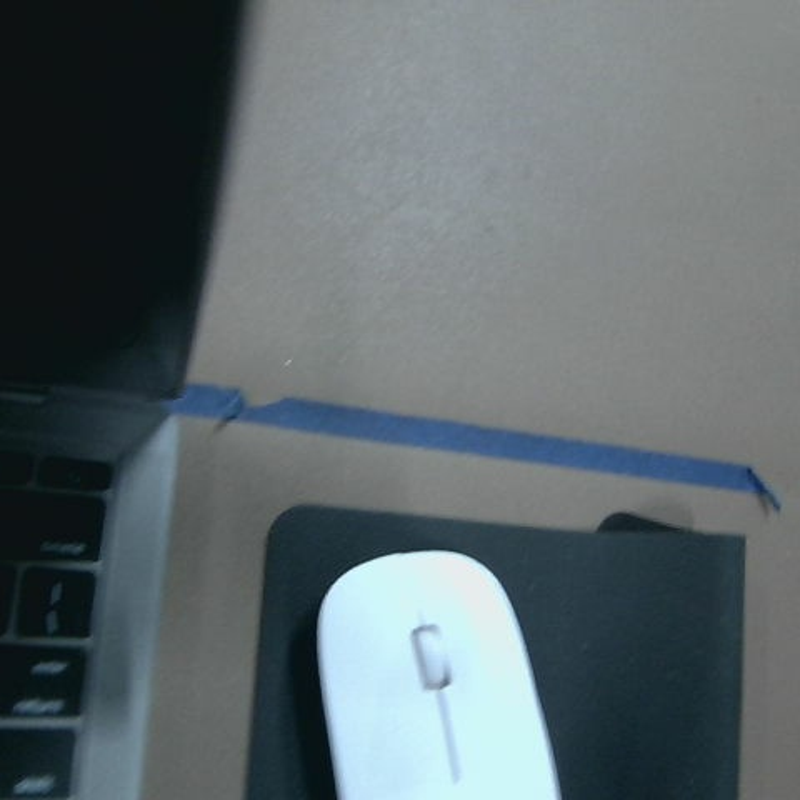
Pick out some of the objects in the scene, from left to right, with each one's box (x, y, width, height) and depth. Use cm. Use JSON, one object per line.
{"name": "blue tape strip", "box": [170, 385, 610, 125], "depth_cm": 22.0}
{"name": "black mouse pad", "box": [247, 507, 498, 293], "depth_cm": 23.3}
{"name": "white computer mouse", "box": [318, 552, 242, 248], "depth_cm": 20.2}

